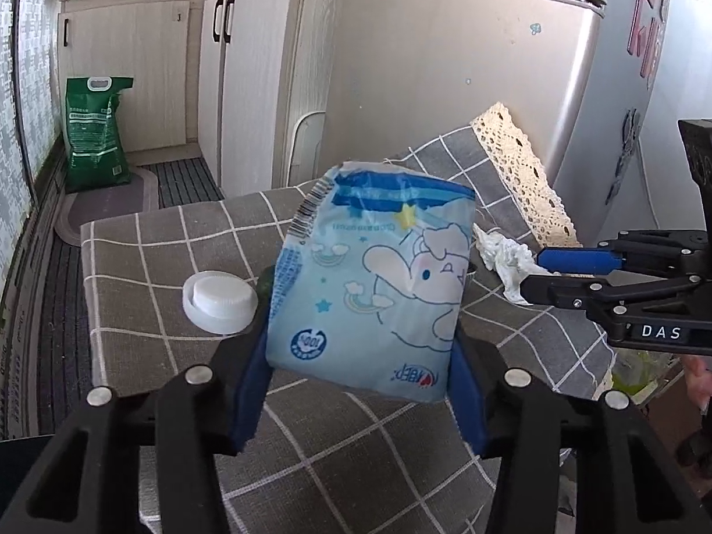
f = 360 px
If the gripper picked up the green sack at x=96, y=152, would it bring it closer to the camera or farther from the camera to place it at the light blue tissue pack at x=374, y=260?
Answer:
closer
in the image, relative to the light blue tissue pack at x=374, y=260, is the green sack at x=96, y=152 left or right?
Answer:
left
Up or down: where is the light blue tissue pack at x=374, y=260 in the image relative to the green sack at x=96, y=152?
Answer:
down
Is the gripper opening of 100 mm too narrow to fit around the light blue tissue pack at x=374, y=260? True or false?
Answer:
false
